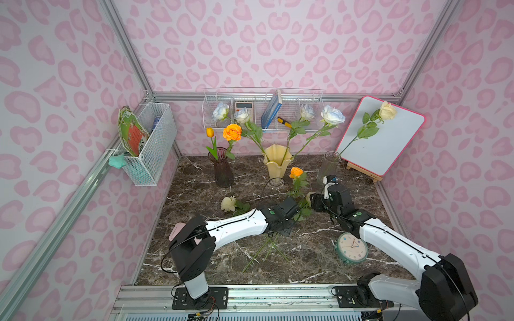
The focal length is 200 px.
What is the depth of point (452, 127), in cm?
73.6
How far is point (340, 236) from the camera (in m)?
0.864
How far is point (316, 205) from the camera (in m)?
0.763
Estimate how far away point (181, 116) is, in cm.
106.8
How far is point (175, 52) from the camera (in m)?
0.834
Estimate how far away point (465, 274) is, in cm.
42.1
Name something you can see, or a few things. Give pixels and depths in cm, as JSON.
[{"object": "blue white rose one", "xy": [220, 113], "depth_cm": 80.5}, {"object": "blue white rose two", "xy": [307, 112], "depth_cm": 83.8}, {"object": "pink framed whiteboard", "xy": [385, 153], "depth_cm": 96.7}, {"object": "green clip hook", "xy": [118, 161], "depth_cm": 63.5}, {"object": "yellow utility knife", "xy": [286, 123], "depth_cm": 99.1}, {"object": "wooden easel", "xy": [374, 177], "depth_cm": 108.1}]
